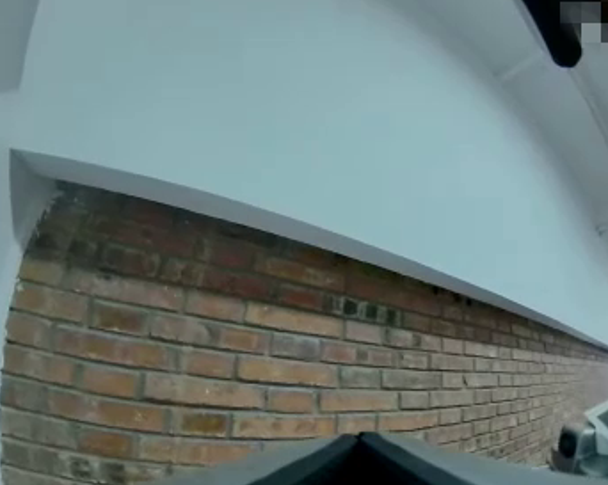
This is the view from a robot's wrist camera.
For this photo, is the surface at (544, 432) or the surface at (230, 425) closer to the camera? The surface at (230, 425)
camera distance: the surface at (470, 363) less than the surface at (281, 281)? No
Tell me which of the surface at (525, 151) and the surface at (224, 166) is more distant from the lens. The surface at (525, 151)
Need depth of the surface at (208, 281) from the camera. Approx. 56.4 centimeters
